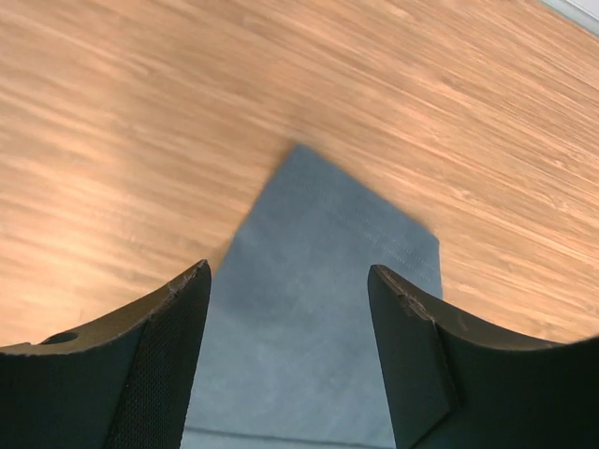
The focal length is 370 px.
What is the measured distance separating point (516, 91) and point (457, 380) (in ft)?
0.607

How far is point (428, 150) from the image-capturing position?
200mm

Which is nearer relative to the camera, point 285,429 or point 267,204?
point 267,204

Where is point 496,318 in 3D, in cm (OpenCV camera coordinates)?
(12.6, 5.9, 23.4)

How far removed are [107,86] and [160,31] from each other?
0.036 metres

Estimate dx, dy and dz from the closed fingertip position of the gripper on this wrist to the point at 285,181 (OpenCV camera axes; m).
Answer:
(-0.004, -0.042, 0.045)

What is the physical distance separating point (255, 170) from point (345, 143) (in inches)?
1.96

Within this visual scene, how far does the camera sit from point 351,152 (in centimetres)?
19.5

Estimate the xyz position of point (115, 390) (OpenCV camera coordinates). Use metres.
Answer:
(-0.035, 0.031, 0.069)

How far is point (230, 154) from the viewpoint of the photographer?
18.8 centimetres

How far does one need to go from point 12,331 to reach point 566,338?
1.115 ft

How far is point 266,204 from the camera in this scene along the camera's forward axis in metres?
0.196

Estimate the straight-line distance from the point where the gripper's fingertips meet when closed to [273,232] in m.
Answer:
0.055

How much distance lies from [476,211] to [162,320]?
185mm

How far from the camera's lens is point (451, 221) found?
213 millimetres

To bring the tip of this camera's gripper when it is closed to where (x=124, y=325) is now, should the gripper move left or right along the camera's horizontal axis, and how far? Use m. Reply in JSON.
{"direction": "left", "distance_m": 0.038}

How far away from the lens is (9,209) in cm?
18.1

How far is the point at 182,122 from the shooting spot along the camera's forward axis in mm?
181

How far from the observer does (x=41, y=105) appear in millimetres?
171

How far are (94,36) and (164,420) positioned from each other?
16.6 cm

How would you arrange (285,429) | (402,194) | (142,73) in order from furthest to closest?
(285,429) > (402,194) > (142,73)

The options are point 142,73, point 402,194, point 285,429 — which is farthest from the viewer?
point 285,429

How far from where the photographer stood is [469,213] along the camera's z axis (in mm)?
213

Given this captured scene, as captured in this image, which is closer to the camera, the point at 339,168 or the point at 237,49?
the point at 237,49

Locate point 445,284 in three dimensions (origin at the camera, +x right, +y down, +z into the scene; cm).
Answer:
(8.8, 3.5, 22.3)

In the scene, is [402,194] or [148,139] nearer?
[148,139]

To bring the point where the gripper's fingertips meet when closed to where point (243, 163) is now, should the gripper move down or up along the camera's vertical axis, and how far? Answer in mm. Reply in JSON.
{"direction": "up", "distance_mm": 51}
